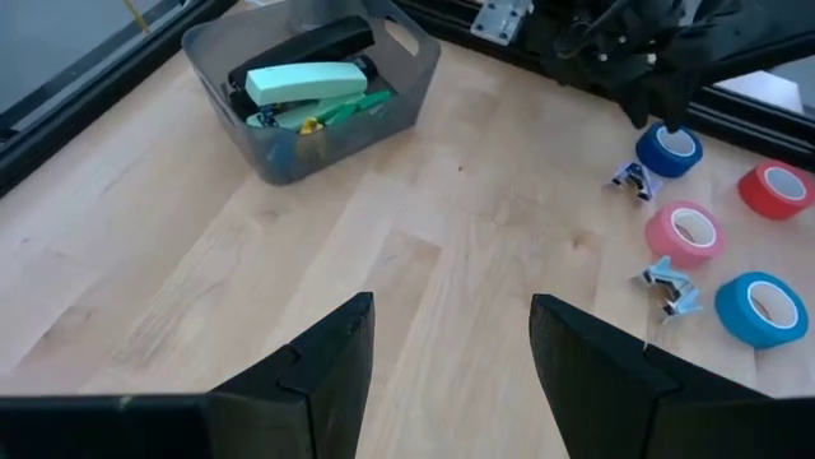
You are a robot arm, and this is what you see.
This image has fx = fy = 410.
**Question:** What's the approach distance from the fingertips to the blue tape roll near (759, 306) (m)?
**Answer:** 0.209 m

**Question:** How much left-right adjustment before the fingers are lined up with the blue tape roll near (759, 306) (m)?
**Answer:** right 0.285 m

**Question:** If I want the jaws centered on the blue tape roll near (759, 306) vertically in the wrist view, how far up or down do I go (m)?
**Answer:** down 0.121 m

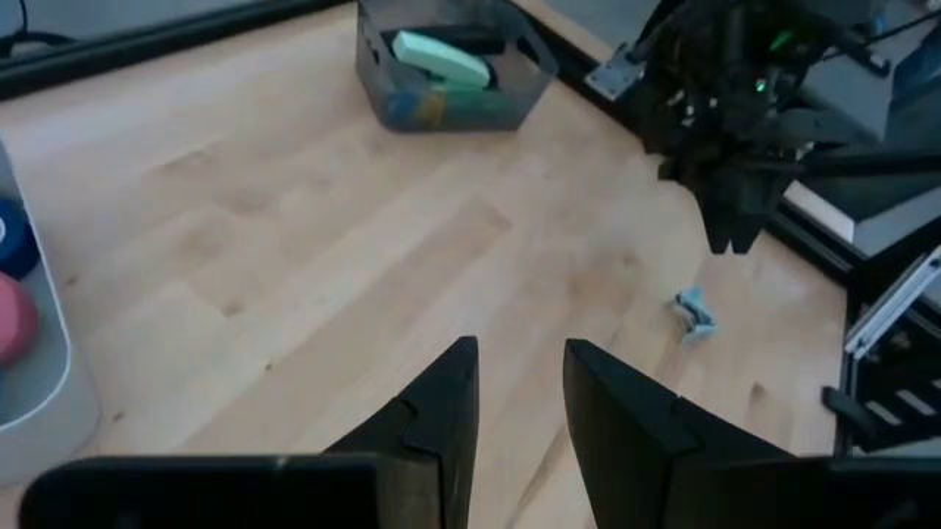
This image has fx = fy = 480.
**Question:** What's the approach distance from the fingertips to the blue tape roll near (18, 240) (m)?
**Answer:** 0.176 m

**Question:** How much left-right adjustment before the fingers are lined up with the blue tape roll near (18, 240) (m)?
**Answer:** left 0.286 m

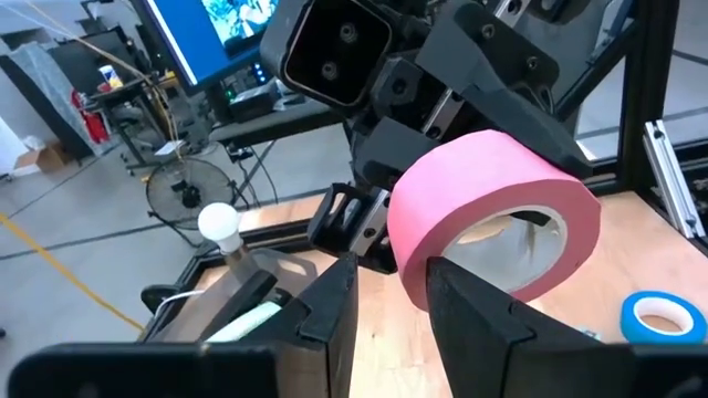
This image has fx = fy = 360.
**Question:** What's the approach distance from the fingertips to the blue tape roll near (662, 304) (m)?
**Answer:** 0.194 m

**Question:** How much left-right adjustment before the fingers are lined up with the red tape roll near (480, 180) (m)?
**Answer:** right 0.022 m

